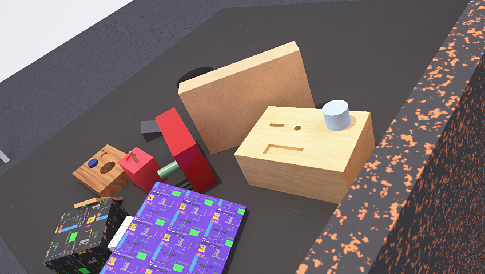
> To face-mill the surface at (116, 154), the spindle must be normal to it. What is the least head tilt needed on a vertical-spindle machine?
about 0°
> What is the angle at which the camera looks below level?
about 36°
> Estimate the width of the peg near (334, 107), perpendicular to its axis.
about 1.4 inches
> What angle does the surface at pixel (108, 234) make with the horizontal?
about 90°
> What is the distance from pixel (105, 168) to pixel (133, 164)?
about 5.2 inches
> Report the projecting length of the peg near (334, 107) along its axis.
about 1.1 inches
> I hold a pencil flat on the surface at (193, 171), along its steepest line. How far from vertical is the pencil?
about 0°
